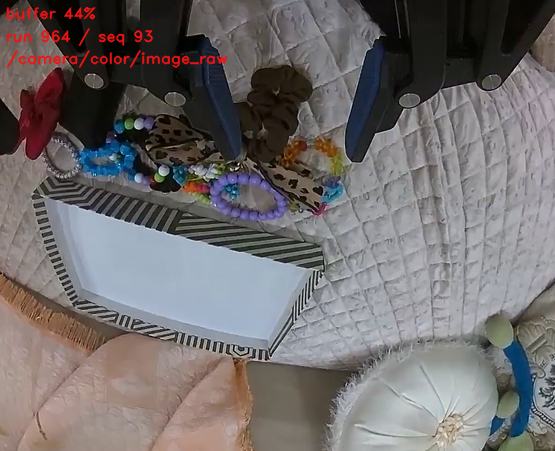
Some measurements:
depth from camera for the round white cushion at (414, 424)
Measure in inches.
14.1in

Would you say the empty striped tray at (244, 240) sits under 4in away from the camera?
No

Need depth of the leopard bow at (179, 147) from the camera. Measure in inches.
7.3in

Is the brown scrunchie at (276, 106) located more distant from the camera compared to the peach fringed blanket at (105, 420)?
No

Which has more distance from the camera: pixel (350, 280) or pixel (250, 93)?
Pixel (350, 280)

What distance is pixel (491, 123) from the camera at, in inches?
7.8in

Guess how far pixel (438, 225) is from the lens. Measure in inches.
10.6in

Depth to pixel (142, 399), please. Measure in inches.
15.4in

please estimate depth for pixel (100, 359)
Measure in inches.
15.4in

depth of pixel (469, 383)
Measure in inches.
15.1in

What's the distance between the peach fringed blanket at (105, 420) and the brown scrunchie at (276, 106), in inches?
21.4in

